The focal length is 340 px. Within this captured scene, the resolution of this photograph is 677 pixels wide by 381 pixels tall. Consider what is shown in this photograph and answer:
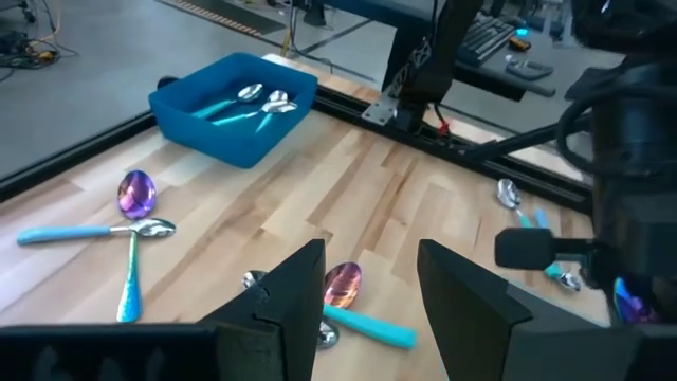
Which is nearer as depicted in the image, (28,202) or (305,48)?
(28,202)

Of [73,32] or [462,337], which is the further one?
[73,32]

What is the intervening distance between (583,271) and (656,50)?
150mm

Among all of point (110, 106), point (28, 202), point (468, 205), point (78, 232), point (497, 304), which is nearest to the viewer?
point (497, 304)

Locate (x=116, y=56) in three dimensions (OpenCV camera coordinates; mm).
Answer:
(-1665, -1014, 2512)

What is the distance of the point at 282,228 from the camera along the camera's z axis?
45.4 cm

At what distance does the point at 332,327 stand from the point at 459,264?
302mm

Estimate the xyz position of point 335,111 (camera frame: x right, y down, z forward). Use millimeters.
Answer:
(-11, -164, 687)

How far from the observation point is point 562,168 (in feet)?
2.20

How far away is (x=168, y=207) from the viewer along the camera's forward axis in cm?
44.6

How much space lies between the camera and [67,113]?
1.91 m

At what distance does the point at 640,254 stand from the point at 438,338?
6.44 inches

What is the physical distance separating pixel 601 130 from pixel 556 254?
0.09 m

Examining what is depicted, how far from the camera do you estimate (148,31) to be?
2.94m

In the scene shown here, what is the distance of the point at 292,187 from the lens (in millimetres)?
514

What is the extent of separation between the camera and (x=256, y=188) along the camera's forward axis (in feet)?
1.64

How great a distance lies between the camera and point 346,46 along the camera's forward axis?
3.43 meters

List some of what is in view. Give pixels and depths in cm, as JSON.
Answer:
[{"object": "teal handle", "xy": [372, 325], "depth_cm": 36.0}]
